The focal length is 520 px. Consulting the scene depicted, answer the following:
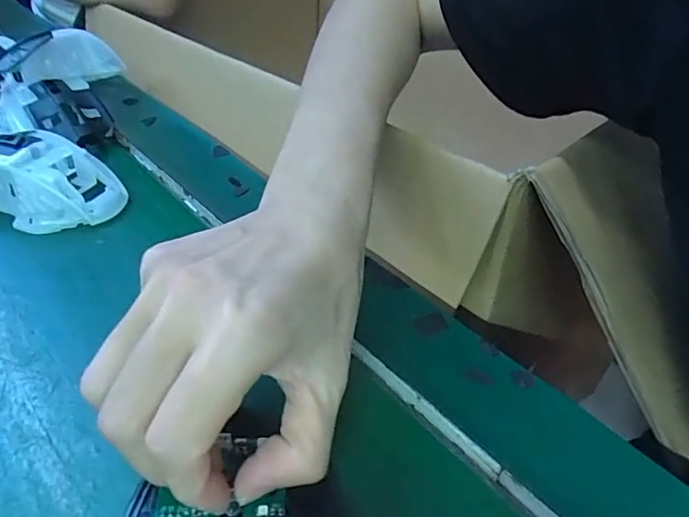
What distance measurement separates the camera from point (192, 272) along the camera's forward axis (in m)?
0.161

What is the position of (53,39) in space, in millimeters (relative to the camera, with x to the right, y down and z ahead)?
(-214, -161, 364)

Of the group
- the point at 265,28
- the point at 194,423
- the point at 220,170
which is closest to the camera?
the point at 194,423

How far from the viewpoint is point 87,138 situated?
1.155 ft

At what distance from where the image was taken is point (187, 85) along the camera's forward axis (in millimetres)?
434

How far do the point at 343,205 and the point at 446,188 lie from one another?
0.103m

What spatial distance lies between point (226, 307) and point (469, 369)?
13.1 centimetres

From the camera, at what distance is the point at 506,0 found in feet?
0.900

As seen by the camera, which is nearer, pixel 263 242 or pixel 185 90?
pixel 263 242

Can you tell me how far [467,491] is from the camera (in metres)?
0.207

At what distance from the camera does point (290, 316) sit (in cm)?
16.2

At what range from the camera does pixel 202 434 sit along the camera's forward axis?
14.5cm

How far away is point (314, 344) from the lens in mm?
174

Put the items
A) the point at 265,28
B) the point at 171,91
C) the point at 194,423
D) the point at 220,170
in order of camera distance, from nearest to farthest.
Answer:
1. the point at 194,423
2. the point at 220,170
3. the point at 171,91
4. the point at 265,28

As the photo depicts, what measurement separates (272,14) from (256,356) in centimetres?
79.1

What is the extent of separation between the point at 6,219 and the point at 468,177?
27.0 cm

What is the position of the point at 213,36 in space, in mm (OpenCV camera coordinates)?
(-210, -356, 814)

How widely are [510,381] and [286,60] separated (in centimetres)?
90.9

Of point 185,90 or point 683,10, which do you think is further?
point 185,90

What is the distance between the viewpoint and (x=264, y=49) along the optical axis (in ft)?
3.046

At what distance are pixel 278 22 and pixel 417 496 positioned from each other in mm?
825

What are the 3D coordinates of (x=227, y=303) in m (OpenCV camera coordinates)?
(-0.035, 0.014, 0.153)
